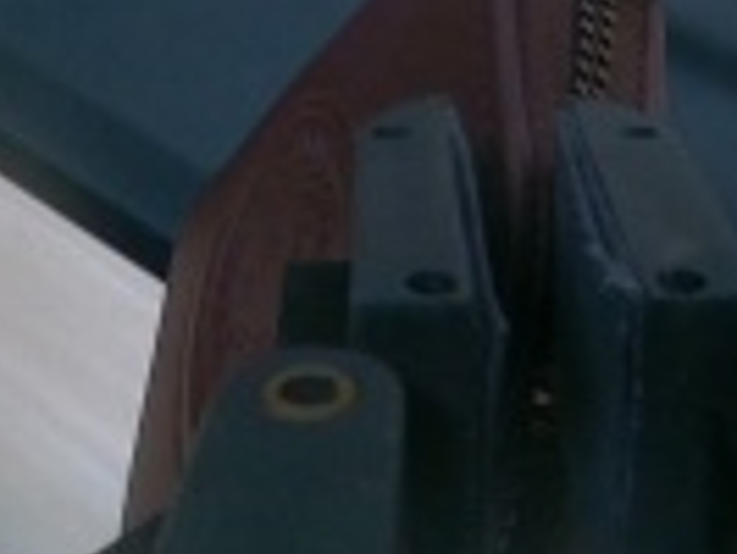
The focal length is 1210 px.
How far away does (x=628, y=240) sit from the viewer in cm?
8.5

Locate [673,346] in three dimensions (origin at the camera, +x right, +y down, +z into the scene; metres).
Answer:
(0.020, 0.004, 0.079)

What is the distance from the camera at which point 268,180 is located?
17.9 centimetres

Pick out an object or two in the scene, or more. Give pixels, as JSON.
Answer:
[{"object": "brown zip pouch", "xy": [446, 52]}]

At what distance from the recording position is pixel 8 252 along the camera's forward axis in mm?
295

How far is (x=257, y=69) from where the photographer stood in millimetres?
273

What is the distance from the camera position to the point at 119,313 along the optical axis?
0.28m

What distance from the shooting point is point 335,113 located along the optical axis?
17.3 cm

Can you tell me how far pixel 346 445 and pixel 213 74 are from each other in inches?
8.57

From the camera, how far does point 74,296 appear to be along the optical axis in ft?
0.95

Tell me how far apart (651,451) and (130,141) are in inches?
8.66

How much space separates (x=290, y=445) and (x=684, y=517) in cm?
3.0

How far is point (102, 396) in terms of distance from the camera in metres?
0.29

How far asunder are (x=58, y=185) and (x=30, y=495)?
0.07m

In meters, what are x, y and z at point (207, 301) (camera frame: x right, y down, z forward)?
(-0.024, 0.003, 0.183)
